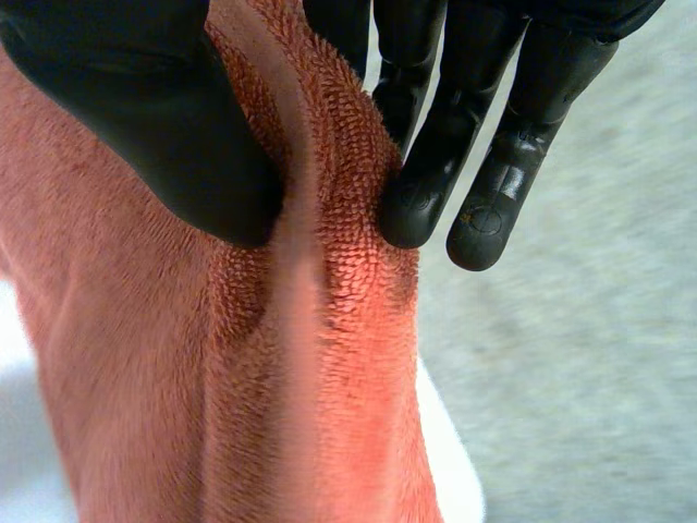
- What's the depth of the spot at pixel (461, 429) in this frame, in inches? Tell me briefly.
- Its depth is about 28.3 inches.
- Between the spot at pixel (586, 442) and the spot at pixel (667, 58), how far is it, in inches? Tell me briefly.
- It's about 21.0 inches.
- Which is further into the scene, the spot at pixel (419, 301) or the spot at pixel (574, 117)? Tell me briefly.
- Probably the spot at pixel (419, 301).
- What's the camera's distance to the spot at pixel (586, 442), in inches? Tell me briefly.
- Maybe 24.7 inches.
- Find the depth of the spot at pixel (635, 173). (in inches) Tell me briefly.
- Roughly 22.0 inches from the viewpoint.
